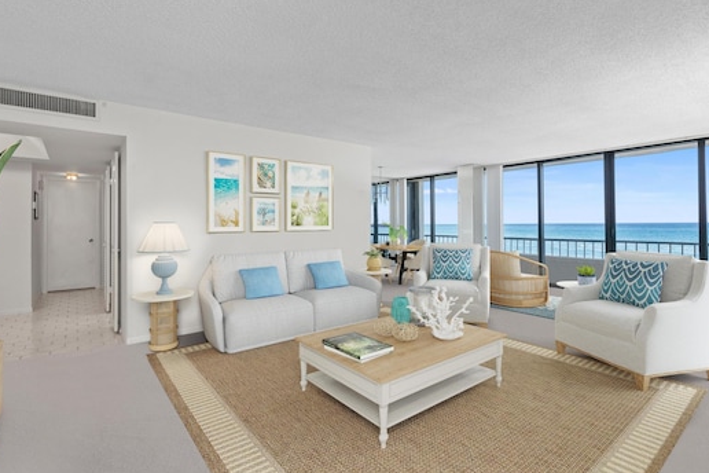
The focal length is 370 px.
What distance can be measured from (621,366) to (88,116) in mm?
5164

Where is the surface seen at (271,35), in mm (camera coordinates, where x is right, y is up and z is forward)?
(-540, 1312, 2401)

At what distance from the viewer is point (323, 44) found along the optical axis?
254cm

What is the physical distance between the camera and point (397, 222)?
404 inches

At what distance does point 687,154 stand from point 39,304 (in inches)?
608

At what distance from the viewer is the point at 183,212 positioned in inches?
163

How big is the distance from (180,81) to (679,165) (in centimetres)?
1183

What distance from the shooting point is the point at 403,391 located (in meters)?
2.12

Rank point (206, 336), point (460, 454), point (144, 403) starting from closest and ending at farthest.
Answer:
1. point (460, 454)
2. point (144, 403)
3. point (206, 336)

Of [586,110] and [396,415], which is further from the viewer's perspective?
[586,110]

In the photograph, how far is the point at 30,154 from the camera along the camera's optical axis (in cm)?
505

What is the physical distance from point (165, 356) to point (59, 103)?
2.53m

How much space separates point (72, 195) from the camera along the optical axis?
713 cm

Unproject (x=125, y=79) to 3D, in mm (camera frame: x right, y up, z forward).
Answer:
(-1913, 1319, 3097)

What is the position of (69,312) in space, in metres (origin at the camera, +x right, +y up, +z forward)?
(-4.05, -1.08, 5.29)

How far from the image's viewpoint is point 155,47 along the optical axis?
8.35ft

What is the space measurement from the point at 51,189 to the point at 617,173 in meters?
10.0

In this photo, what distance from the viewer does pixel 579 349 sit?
327 centimetres

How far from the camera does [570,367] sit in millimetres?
3107

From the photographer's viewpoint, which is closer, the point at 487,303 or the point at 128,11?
the point at 128,11

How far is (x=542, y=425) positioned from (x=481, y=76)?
2622 mm

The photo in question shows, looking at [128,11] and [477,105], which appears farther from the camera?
[477,105]

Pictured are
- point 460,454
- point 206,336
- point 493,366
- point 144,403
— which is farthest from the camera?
point 206,336
